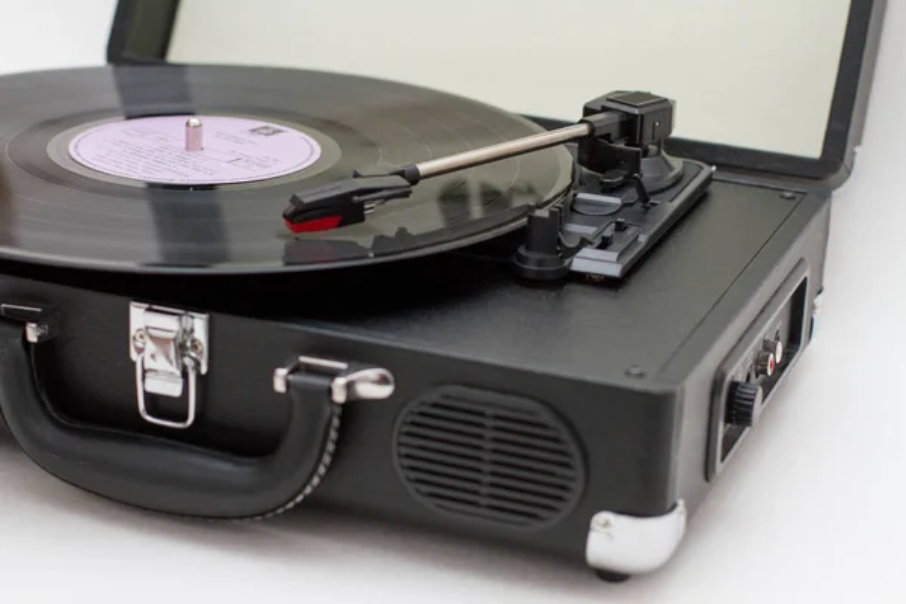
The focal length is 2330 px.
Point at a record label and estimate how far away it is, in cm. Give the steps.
Location: (194, 148)
Edge pixels: (70, 148), (320, 151)
Size in the image = √((320 - 70)² + (151 - 148)²) = 250 px
True size ≈ 10.1 cm
Distance = focal length × true size / size in the image = 2330 × 10.1 / 250 = 94.1 cm
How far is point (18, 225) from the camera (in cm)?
82.4
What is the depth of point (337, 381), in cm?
78.7
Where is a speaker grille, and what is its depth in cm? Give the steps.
Location: (488, 456)
Edge pixels: (397, 431), (582, 483)
Size in the image = √((582 - 397)² + (483 - 431)²) = 192 px
True size ≈ 6.5 cm
Distance = focal length × true size / size in the image = 2330 × 6.5 / 192 = 78.9 cm
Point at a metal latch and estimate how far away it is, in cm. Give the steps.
Location: (168, 355)
Edge pixels: (162, 307), (175, 428)
Size in the image = √((175 - 162)² + (428 - 307)²) = 122 px
True size ≈ 4.3 cm
Distance = focal length × true size / size in the image = 2330 × 4.3 / 122 = 82.1 cm
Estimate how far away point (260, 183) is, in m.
0.899
